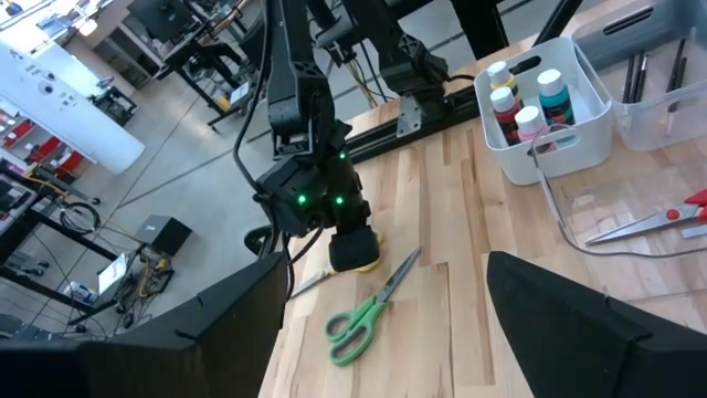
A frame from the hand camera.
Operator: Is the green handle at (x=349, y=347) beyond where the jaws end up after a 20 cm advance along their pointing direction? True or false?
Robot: True
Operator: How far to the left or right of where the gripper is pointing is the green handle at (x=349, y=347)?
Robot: 2.1 cm to the left
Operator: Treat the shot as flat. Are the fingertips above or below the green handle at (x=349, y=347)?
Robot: Above
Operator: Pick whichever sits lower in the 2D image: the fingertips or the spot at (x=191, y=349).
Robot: The spot at (x=191, y=349)
